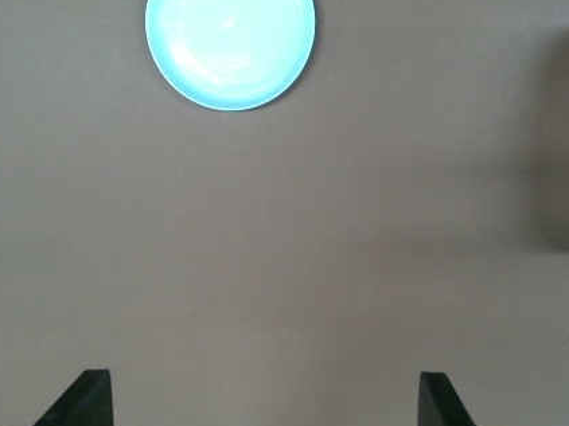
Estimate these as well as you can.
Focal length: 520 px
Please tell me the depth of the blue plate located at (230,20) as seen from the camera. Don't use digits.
Fifty-seven centimetres.
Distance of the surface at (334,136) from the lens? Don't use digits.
Sixty centimetres.
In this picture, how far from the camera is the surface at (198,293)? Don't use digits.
Sixty-five centimetres.
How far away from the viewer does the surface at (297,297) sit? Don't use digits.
Sixty-four centimetres.
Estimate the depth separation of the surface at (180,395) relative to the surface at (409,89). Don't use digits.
Ten centimetres.
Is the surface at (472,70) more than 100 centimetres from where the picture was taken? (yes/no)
No.
